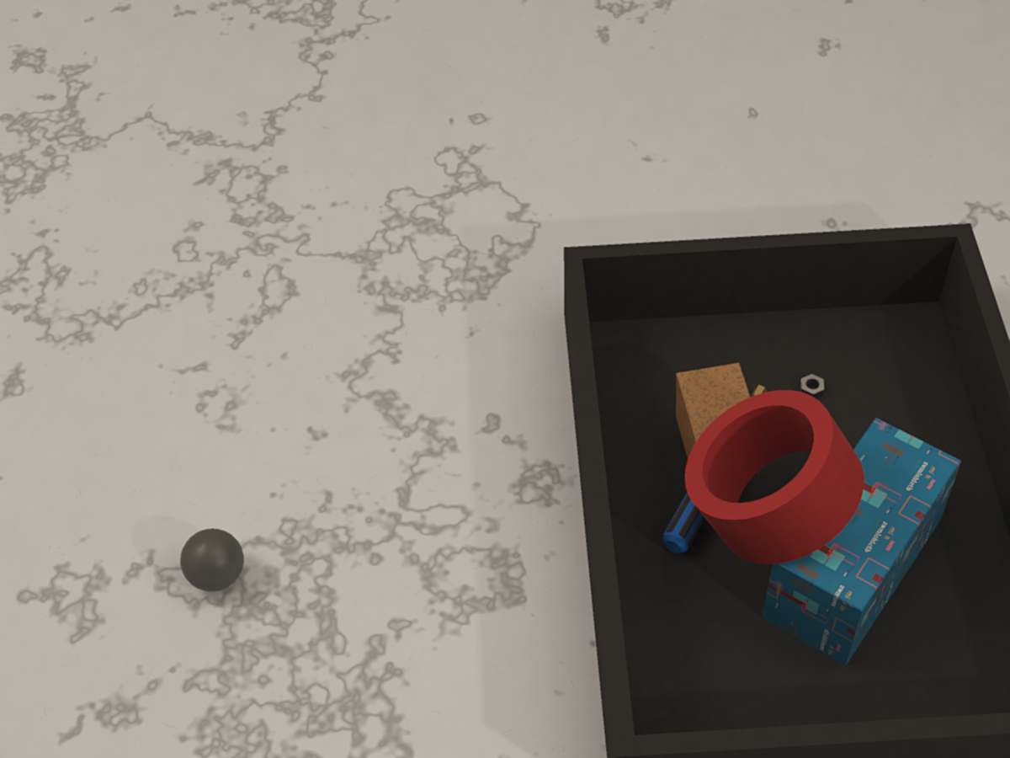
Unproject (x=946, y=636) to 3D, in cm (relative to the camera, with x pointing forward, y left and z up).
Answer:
(98.8, -28.7, -16.7)

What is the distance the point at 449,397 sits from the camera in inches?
44.38

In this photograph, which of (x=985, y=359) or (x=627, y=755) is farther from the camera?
(x=985, y=359)

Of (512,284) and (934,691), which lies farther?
(512,284)

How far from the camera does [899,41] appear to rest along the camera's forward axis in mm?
1361

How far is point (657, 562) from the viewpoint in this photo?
1.03m

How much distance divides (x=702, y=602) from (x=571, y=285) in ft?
0.81

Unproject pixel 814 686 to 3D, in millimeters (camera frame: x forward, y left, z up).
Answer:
(968, -197, -196)

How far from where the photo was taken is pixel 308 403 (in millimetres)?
1128

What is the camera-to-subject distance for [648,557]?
1.03 m

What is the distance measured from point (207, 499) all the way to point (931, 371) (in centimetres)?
53.6

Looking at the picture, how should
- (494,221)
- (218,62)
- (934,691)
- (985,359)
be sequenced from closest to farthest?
(934,691) < (985,359) < (494,221) < (218,62)

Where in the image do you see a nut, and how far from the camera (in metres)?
[814,382], 1.115 metres

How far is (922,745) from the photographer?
87.5 centimetres

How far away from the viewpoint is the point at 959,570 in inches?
40.06

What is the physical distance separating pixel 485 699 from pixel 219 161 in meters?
0.56

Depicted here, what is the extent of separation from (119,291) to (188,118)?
0.669ft

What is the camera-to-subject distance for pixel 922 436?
1.09 meters
